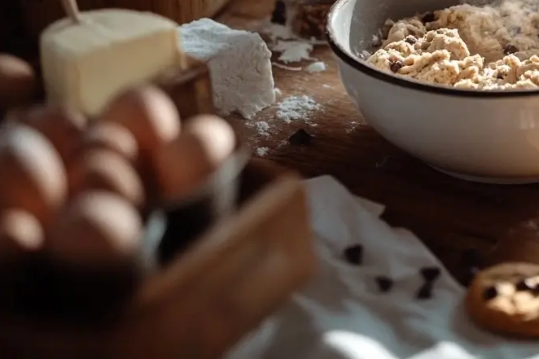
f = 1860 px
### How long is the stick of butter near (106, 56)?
Maybe 0.09 metres.

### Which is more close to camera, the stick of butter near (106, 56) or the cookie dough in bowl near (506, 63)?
It looks like the stick of butter is nearer.

